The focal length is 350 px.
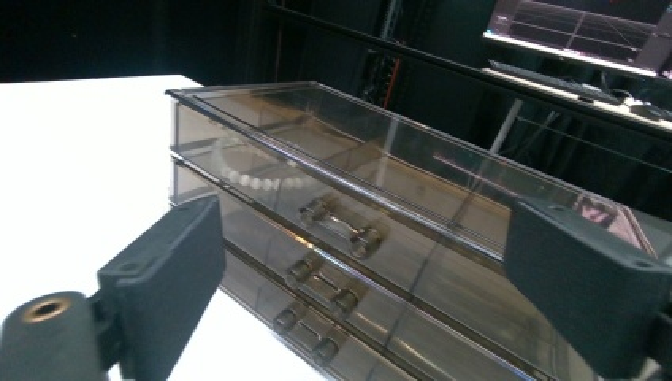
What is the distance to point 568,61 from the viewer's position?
1.298 m

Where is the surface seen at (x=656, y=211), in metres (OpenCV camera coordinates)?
(1.406, 0.094, 1.497)

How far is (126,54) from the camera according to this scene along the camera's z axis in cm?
119.2

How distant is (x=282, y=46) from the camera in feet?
4.770

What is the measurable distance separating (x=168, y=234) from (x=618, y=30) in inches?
64.26

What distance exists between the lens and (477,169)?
0.745 ft

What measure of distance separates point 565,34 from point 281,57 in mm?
1106

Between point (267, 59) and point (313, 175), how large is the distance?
55.82 inches

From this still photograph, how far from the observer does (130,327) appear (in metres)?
0.058

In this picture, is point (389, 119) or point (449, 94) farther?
point (449, 94)

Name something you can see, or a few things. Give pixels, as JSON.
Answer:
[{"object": "little clear bar handle", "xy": [341, 227]}]

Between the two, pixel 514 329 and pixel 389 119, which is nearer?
pixel 514 329

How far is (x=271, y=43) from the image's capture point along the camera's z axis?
141.5 cm

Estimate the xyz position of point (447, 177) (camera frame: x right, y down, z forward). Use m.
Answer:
(0.077, -0.009, 0.237)

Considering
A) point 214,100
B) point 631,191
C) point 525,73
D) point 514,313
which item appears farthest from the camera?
point 631,191

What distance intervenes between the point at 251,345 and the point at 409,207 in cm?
11.7

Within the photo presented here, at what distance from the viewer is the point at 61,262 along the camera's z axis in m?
0.197

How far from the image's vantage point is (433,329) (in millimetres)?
138
